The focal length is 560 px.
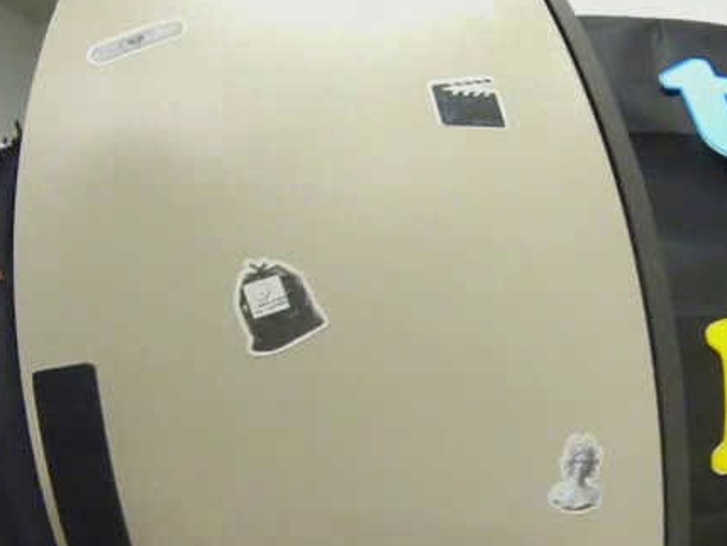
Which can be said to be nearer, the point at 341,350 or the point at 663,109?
the point at 341,350

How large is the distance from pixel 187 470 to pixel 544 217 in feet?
0.772

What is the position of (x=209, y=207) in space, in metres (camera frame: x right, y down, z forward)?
(-0.082, -0.043, 0.286)

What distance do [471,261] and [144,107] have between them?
22.8 cm

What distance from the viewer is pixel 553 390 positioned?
0.801 feet

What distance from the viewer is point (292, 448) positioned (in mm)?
252

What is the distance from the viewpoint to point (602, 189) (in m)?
0.267

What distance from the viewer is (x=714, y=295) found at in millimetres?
554

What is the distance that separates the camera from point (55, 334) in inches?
11.17

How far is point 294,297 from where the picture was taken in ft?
0.875

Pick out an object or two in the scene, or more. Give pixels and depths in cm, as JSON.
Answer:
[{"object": "tall pale-grey cabinet door", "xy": [353, 421], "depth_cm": 25.0}]

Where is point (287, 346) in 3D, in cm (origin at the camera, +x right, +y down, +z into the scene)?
(-3.7, 4.0, 26.2)

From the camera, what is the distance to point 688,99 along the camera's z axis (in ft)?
2.011

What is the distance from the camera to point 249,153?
11.39 inches

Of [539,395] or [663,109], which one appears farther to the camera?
[663,109]

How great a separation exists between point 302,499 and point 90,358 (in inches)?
5.87

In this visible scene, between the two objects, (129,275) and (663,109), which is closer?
(129,275)

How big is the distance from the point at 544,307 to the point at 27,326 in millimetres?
296
